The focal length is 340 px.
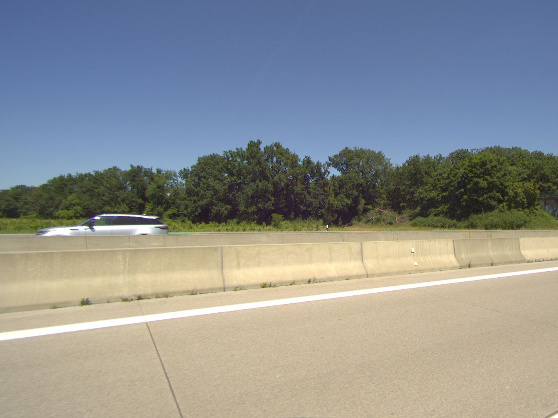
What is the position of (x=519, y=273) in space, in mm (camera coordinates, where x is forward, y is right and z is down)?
(8381, 6170, 1609)

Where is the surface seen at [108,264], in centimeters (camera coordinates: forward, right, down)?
(596, -284, 89)

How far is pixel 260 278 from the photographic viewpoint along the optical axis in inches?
274

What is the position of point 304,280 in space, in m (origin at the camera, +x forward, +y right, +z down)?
(7.39, 0.55, 1.50)

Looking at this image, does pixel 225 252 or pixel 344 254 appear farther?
pixel 344 254

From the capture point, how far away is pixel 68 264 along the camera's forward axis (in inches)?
224

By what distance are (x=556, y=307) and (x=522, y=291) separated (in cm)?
120

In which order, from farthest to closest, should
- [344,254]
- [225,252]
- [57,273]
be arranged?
[344,254] → [225,252] → [57,273]

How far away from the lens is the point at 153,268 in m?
6.25

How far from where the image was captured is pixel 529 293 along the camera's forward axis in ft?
21.0

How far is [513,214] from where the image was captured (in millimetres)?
58949

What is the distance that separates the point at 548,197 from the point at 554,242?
63505mm

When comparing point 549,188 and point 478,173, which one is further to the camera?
point 549,188

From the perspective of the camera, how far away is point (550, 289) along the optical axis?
21.5ft

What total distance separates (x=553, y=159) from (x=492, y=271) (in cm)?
8377

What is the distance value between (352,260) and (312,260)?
1.11 m

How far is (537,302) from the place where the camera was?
566cm

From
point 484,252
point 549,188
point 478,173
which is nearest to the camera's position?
point 484,252

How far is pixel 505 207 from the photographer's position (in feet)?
202

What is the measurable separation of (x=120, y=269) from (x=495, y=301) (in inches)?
254

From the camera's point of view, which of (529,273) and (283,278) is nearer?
(283,278)

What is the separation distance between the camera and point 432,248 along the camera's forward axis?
375 inches

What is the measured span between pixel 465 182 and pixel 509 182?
26.1ft
